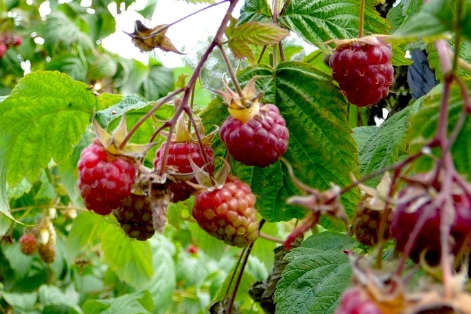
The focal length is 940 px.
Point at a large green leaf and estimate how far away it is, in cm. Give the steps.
Position in the image: (307, 137)
Opposite edges: (300, 216), (301, 63)
Apparent size = √((301 - 300)² + (216 - 63)²) = 153 px
True size ≈ 4.9 cm
Depth = focal length × true size / apparent size = 940 × 4.9 / 153 = 30.1 cm
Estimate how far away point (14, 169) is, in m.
0.348
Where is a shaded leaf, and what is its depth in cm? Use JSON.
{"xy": [312, 299], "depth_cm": 30.9}
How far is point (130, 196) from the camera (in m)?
0.281
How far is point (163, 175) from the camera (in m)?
0.266
